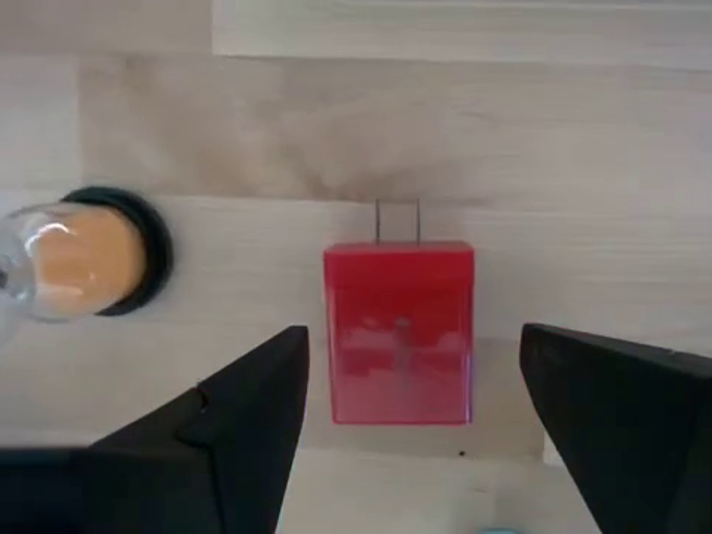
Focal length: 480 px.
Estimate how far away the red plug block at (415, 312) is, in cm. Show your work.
True span ≈ 4.4 cm
Edges: (327, 312), (473, 312)
Span in pixels = 473 - 327 = 146 px
Distance from the camera = focal length · true span / span in pixels = 480 · 4.4 / 146 = 14.5 cm
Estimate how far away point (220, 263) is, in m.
0.174
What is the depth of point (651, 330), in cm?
16.9
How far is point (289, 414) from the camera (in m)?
0.089
